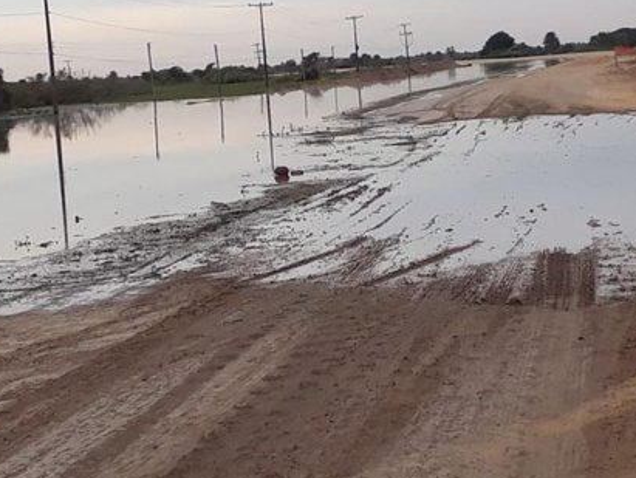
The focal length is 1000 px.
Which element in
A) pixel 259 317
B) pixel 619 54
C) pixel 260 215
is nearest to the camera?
pixel 259 317

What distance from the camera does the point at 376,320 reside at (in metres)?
9.00

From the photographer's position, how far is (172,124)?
4944 centimetres

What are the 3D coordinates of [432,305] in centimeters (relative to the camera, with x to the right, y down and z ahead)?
(108, 63, 950)

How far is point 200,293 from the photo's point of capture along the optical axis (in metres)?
10.7

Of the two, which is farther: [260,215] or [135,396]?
[260,215]

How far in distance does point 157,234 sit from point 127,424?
8904 millimetres

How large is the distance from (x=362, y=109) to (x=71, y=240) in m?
36.7

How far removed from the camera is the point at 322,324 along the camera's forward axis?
9015 millimetres

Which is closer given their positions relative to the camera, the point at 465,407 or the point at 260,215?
the point at 465,407

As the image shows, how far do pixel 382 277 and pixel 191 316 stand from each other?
232 centimetres

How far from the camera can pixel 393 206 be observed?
16.4 meters

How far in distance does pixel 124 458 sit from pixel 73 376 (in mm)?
1961

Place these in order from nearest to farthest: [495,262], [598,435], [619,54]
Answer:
[598,435] < [495,262] < [619,54]

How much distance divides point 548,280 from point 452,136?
20.1 metres

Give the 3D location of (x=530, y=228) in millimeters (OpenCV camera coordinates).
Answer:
(2866, -148, 13558)

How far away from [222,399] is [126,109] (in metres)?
73.2

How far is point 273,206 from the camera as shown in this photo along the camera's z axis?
57.3ft

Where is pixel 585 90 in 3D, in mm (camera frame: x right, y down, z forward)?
(12180, -6765, 45541)

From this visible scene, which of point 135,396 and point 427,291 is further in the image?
point 427,291

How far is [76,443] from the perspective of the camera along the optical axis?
6351 millimetres

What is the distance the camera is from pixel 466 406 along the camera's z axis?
662 centimetres

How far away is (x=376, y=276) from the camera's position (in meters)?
11.0
